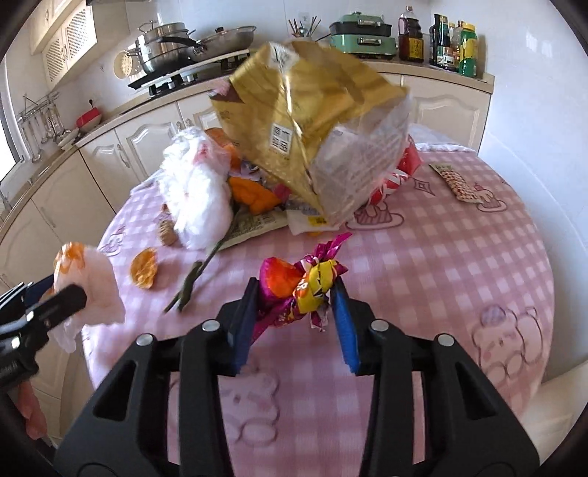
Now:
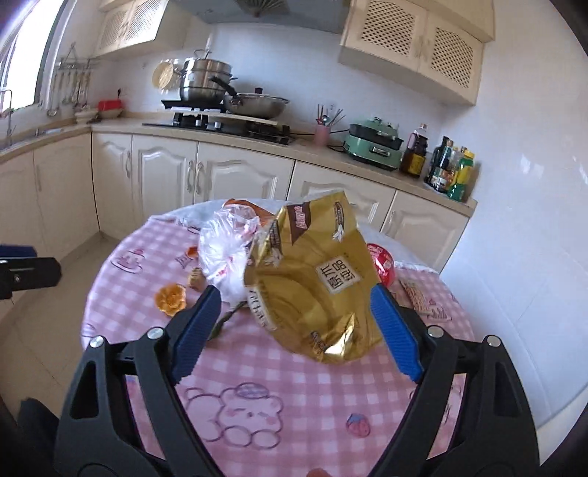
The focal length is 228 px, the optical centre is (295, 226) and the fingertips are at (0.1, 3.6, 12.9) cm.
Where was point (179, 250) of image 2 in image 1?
[157, 210]
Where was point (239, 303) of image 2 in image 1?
[214, 246]
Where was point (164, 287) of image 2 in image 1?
[136, 257]
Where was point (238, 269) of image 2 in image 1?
[196, 204]
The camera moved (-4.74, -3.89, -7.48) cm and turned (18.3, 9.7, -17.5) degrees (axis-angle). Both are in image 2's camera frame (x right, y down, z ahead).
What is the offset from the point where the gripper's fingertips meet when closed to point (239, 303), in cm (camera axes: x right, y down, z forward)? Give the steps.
Match in image 1: (214, 246)
Lens distortion: small
Corrected for the turn = (214, 246) rotated by (-18.3, -9.7, 17.5) degrees = (145, 291)
Disparity in x = 145 - 239 = -94 px
Pixels from centre = 145 - 295 = -150 px
Depth = (focal length · move right - pixels from centre · move ahead) / disparity = (228 · (-4.74) - (-150) · (-7.48)) / (-94) = (-1080.72 - 1122) / (-94) = -2202.72 / (-94) = 23.4 cm
Right of the camera ≈ -6.1 cm
Down from the camera ≈ 8.5 cm
Offset = (right, down, depth) - fingertips = (-6.1, 8.5, 23.4) - (0.1, 3.6, 12.9) = (-6.2, 4.9, 10.5) cm
Between the fingers? no
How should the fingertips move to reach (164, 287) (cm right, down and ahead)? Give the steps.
Match in image 1: (136, 257)
Lens distortion: too large to triangulate
Estimated depth ≈ 21.7 cm
Right of the camera ≈ -14.7 cm
Down from the camera ≈ 6.9 cm
Offset = (right, down, depth) - fingertips = (-14.7, 6.9, 21.7) - (0.1, 3.6, 12.9) = (-14.8, 3.3, 8.8) cm
Between the fingers? no
